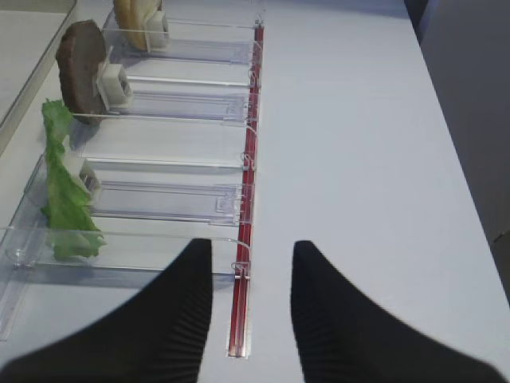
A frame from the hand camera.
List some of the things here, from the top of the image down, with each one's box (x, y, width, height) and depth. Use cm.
- brown burger patty: [57, 20, 50, 104], 32.7 cm
- green lettuce leaf: [41, 101, 63, 159], 26.1 cm

